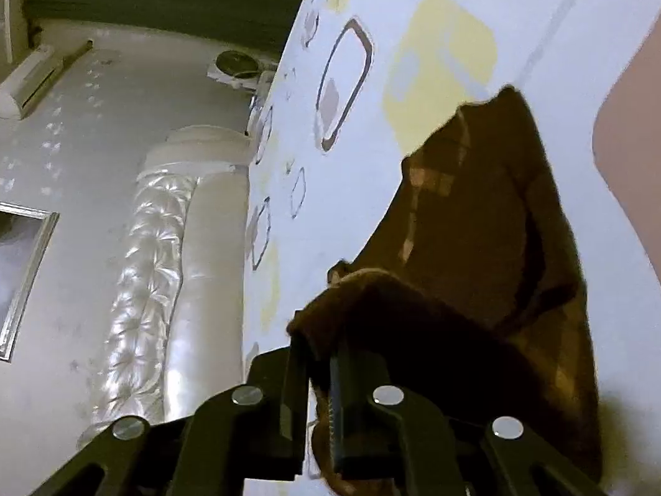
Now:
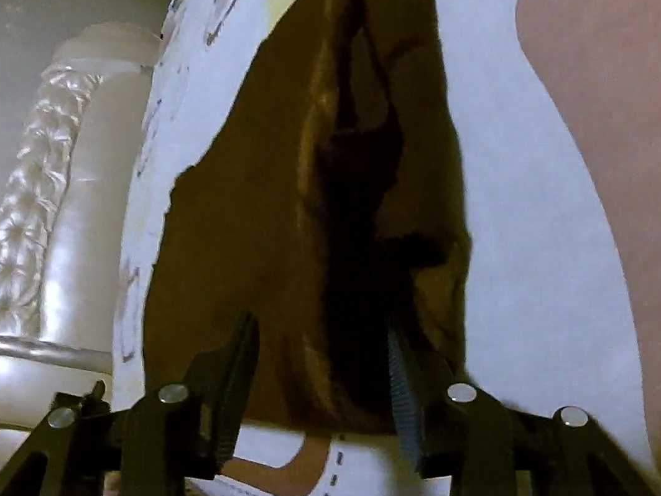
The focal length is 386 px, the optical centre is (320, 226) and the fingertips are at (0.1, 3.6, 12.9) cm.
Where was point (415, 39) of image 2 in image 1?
[538, 168]
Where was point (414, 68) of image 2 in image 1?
[541, 189]
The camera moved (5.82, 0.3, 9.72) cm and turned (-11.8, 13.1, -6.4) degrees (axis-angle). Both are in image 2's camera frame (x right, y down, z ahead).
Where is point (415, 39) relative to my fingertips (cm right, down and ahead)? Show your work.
In image 1: (538, 168)
Lens distortion: too large to triangulate
Depth by eye ≈ 14.2 cm
Right of the camera ≈ 3.9 cm
Down from the camera ≈ -7.7 cm
Offset = (right, down, depth) − fingertips = (3.9, -7.7, 14.2) − (0.1, 3.6, 12.9) = (3.8, -11.3, 1.3) cm
Between the fingers? no
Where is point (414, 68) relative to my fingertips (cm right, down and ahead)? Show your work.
In image 1: (541, 189)
Lens distortion: too large to triangulate
Depth by eye ≈ 13.8 cm
Right of the camera ≈ 3.7 cm
Down from the camera ≈ -6.2 cm
Offset = (right, down, depth) − fingertips = (3.7, -6.2, 13.8) − (0.1, 3.6, 12.9) = (3.6, -9.8, 0.9) cm
Between the fingers? no
